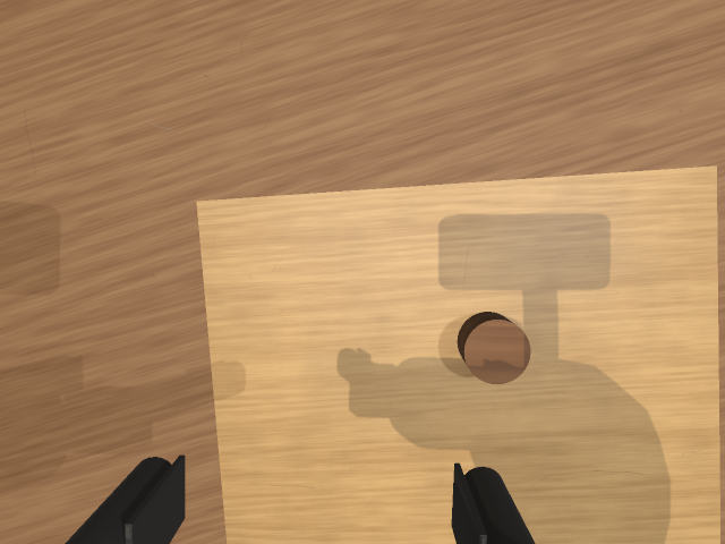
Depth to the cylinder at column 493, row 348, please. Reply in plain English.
In camera coordinates, the cylinder at column 493, row 348 has a depth of 302 millimeters.
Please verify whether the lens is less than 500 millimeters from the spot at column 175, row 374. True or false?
True
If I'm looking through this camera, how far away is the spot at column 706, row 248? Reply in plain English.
The estimated depth of the spot at column 706, row 248 from the camera is 321 millimeters.
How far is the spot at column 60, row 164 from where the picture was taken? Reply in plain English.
The distance between the lens and the spot at column 60, row 164 is 333 millimeters.
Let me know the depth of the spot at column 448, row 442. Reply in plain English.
The spot at column 448, row 442 sits 337 millimeters from the camera.
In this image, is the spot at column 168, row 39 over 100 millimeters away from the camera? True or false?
True
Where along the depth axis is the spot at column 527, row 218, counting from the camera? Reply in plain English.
The spot at column 527, row 218 lies at roughly 323 millimeters from the camera.
